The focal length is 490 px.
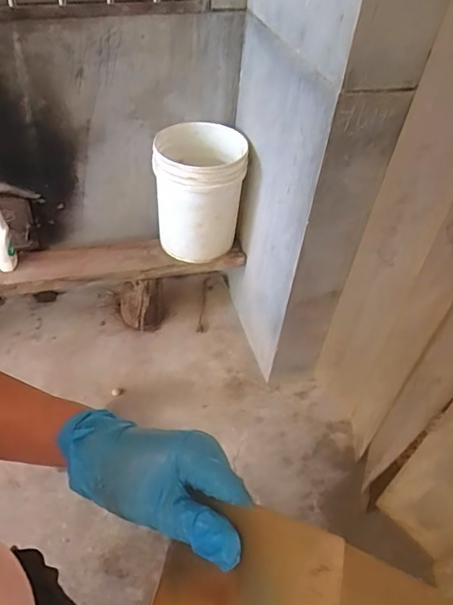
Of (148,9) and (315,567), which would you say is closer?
(315,567)

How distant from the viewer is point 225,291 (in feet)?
6.769

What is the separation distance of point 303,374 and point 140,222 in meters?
0.810

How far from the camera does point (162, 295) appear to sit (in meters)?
2.149

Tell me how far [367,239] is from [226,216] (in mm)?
482

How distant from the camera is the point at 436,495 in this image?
1223 mm

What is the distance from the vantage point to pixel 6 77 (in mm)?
1428

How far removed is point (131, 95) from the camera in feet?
5.571

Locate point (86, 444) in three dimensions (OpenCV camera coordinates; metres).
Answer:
(-0.088, 0.089, 0.304)

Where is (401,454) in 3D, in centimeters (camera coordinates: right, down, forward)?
(43.2, 38.0, 128.0)

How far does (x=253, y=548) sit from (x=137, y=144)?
5.425ft

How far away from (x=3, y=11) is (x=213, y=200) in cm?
78.6

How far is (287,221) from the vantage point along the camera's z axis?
4.622 ft

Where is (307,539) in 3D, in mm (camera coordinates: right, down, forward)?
(38, 114, 243)

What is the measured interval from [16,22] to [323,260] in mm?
1070

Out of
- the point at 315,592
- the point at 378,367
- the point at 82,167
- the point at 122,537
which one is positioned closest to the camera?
the point at 315,592

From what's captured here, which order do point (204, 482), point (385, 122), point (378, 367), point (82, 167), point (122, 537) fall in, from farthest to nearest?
point (82, 167)
point (378, 367)
point (122, 537)
point (385, 122)
point (204, 482)

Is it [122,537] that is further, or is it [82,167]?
[82,167]

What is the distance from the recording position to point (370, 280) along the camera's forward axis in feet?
4.530

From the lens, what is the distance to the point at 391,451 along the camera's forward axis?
1316 mm

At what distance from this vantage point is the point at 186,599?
0.269m

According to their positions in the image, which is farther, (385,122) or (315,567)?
(385,122)

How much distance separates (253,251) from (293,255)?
261mm
